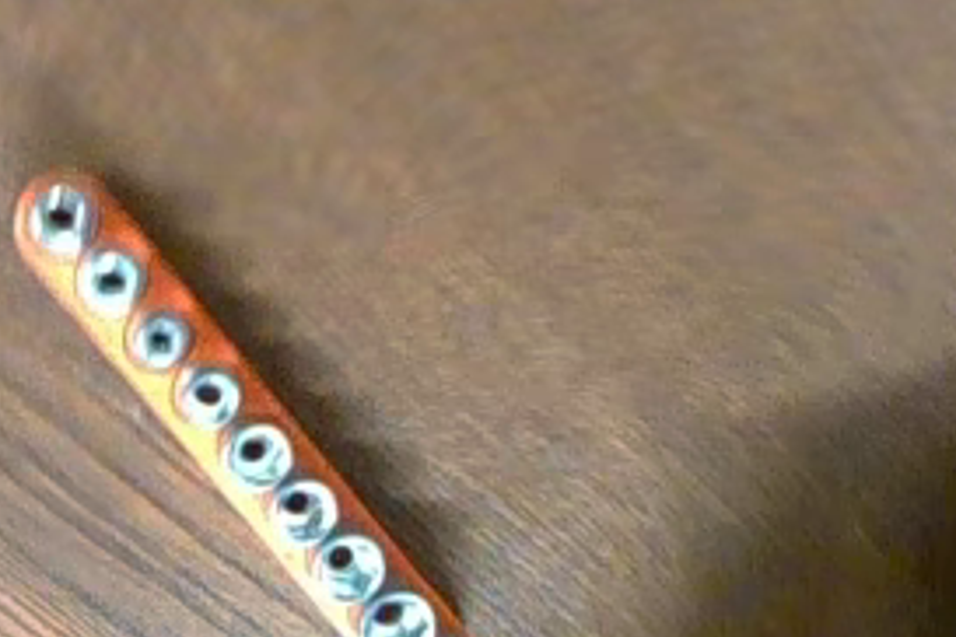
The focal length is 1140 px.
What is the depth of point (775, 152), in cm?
24.3
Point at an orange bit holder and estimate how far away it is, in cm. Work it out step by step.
Pixel: (96, 264)
Opposite edges: (216, 485), (294, 420)
Size in the image = √((294 - 216)² + (485 - 420)²) = 102 px
Physical size ≈ 1.8 cm
Depth = focal length × physical size / size in the image = 1140 × 1.8 / 102 = 20.1 cm
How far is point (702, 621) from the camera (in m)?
0.25
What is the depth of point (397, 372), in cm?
22.2
